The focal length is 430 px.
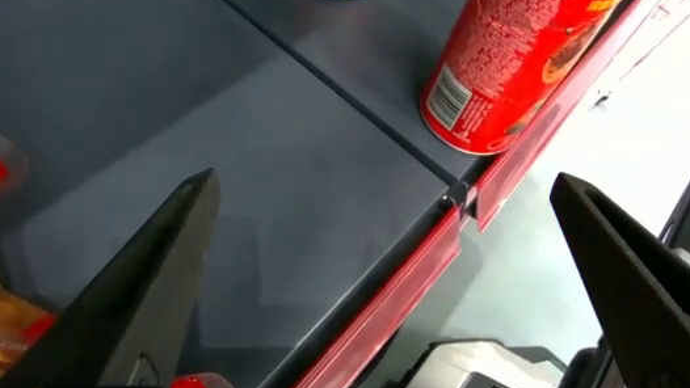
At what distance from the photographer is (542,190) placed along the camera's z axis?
57.56 inches

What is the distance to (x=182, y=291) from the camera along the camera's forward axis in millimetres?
98

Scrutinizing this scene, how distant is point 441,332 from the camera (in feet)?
3.705

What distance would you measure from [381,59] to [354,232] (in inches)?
5.01

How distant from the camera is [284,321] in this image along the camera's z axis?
0.196 m

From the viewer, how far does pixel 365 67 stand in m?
0.282

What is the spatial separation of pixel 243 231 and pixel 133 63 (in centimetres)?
12.7

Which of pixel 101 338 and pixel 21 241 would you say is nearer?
pixel 101 338

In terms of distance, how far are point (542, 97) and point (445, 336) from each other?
1.007 meters

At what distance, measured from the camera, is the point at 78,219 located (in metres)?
0.207

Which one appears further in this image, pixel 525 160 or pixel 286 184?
pixel 525 160

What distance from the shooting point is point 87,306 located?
78 mm

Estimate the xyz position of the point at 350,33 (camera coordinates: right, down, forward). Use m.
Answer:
(0.004, -0.108, 0.295)

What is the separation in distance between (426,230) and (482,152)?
0.062 meters

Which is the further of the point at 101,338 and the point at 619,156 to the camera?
the point at 619,156

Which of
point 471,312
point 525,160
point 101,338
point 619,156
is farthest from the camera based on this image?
point 619,156

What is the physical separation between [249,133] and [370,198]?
0.077 metres

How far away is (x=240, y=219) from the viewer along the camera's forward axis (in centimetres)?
21.9

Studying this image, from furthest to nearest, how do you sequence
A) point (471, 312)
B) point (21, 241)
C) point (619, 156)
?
1. point (619, 156)
2. point (471, 312)
3. point (21, 241)

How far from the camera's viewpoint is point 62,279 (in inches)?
7.60

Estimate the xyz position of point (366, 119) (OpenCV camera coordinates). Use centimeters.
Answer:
(1.3, -4.4, 26.2)

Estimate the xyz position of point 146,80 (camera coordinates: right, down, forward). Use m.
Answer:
(-0.114, -0.065, 0.253)

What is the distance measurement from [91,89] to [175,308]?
0.202 meters
